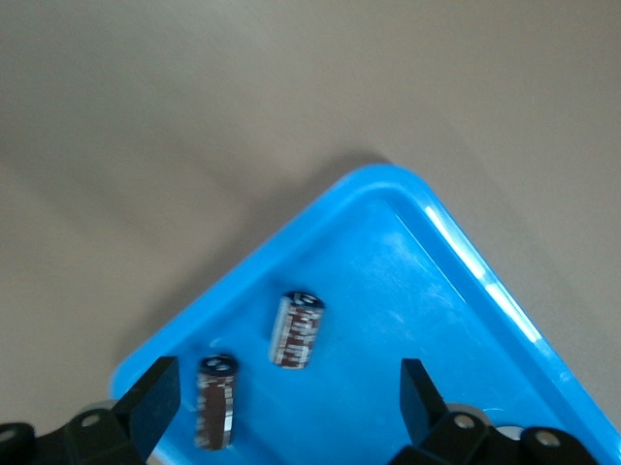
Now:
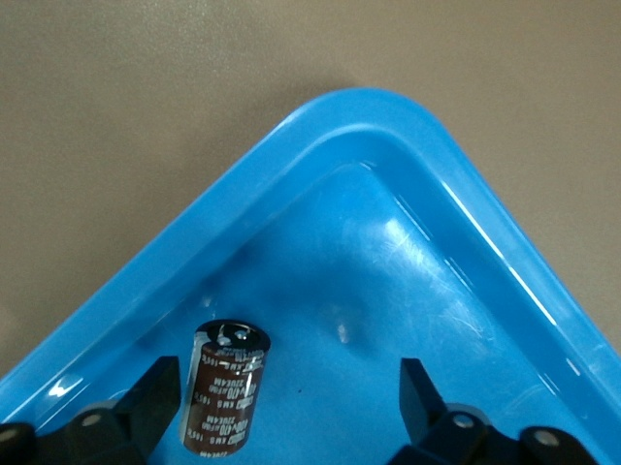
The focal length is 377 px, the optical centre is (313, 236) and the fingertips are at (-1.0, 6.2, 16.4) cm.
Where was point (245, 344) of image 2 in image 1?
[310, 304]
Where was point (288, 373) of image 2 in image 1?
[332, 326]
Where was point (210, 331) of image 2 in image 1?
[290, 296]
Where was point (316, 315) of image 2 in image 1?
[351, 291]
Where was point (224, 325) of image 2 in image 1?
[296, 294]
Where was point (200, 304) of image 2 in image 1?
[282, 282]
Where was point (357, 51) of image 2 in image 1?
[381, 131]
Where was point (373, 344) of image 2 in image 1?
[385, 311]
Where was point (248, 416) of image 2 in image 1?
[312, 347]
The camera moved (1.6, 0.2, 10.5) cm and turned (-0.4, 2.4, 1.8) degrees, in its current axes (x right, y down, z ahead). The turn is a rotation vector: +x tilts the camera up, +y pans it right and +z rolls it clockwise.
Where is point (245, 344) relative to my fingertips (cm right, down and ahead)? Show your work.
Match in image 1: (310, 304)
Lens distortion: small
Corrected for the turn = (310, 304) rotated by (0.4, -2.4, -1.8) degrees = (296, 302)
Shift in x = 296 - 245 = 51 px
Pixels from centre = 296 - 313 = -17 px
Depth = (focal length · move right - pixels from centre · move ahead) / shift = (377 · 1.6 - (-17) · 10.5) / 51 = (603.2 - (-178.5)) / 51 = 781.7 / 51 = 15.3 cm
Right of the camera = (x - centre x) · depth / focal length = (245 - 313) · 15.3 / 377 = -2.8 cm
Down from the camera = (y - centre y) · depth / focal length = (344 - 236) · 15.3 / 377 = 4.4 cm
Offset = (right, down, depth) - fingertips = (-2.8, 4.4, 15.3) - (-1.0, 6.2, 16.4) = (-1.8, -1.8, -1.1) cm
Is that point where the fingertips would close? no
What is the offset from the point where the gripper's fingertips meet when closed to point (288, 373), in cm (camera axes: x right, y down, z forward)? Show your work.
Match in image 1: (332, 326)
Lens distortion: small
Corrected for the turn = (332, 326) rotated by (0.4, -2.4, -1.8) degrees = (319, 323)
Shift in y = 323 - 373 = -50 px
Pixels from centre = 323 - 236 = 87 px
Depth = (focal length · move down - pixels from centre · move ahead) / shift = (377 · 0.2 - 87 · 10.5) / (-50) = (75.4 - 913.5) / (-50) = -838.1 / (-50) = 16.8 cm
Right of the camera = (x - centre x) · depth / focal length = (288 - 313) · 16.8 / 377 = -1.1 cm
Down from the camera = (y - centre y) · depth / focal length = (373 - 236) · 16.8 / 377 = 6.1 cm
Offset = (right, down, depth) - fingertips = (-1.1, 6.1, 16.8) - (-1.0, 6.2, 16.4) = (-0.1, -0.1, 0.4) cm
Is that point where the fingertips would close? yes
